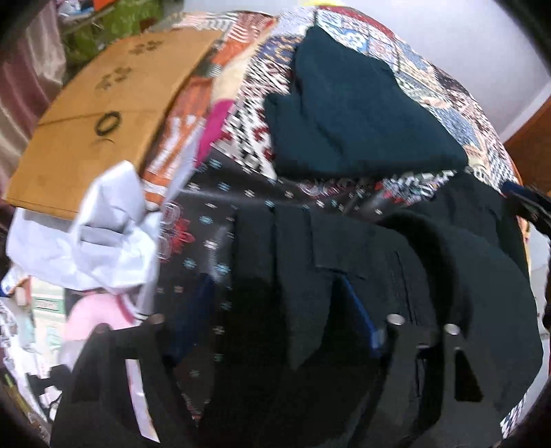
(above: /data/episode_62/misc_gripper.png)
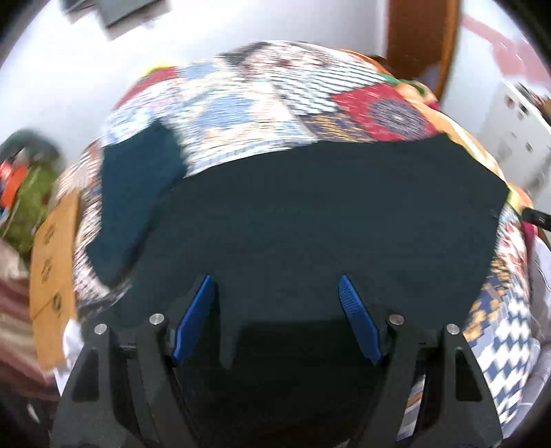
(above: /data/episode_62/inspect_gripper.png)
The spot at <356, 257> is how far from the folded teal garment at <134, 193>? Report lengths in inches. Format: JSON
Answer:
{"estimate_in": 13.1}
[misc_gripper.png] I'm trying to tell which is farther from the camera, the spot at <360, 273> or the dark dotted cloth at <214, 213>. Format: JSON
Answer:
{"estimate": "dark dotted cloth at <214, 213>"}
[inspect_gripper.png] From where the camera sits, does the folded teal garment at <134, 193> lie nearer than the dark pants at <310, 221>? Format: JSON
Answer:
{"estimate": false}
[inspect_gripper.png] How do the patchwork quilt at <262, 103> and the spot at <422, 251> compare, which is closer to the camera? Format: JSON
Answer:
{"estimate": "spot at <422, 251>"}
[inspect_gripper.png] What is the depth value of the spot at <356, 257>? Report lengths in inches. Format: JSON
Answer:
{"estimate_in": 5.2}
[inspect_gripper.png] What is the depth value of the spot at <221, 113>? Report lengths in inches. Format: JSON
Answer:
{"estimate_in": 11.7}
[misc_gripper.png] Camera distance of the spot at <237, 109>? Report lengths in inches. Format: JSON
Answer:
{"estimate_in": 6.9}
